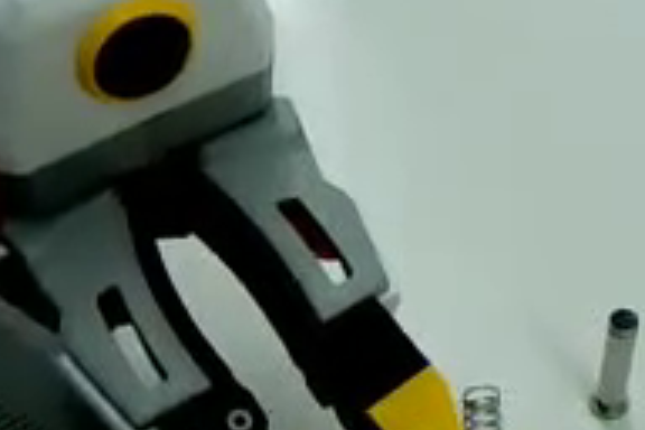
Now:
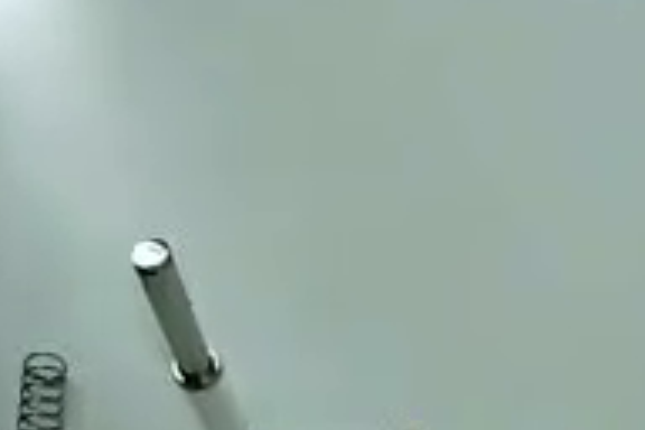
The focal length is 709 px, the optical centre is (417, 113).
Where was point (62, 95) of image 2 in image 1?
[432, 138]
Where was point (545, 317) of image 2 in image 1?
out of view
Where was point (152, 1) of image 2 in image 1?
[497, 48]
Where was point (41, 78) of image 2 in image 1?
[406, 118]
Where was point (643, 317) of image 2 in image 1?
out of view
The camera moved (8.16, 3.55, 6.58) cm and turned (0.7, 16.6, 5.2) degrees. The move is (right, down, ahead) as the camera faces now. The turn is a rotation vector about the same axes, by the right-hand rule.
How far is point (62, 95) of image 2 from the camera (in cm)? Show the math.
Match in image 1: (432, 138)
Lens distortion: too large to triangulate
Estimated depth: about 35.7 cm
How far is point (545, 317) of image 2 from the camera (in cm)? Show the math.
Match in image 1: out of view, so can't triangulate
Estimated depth: about 23.7 cm
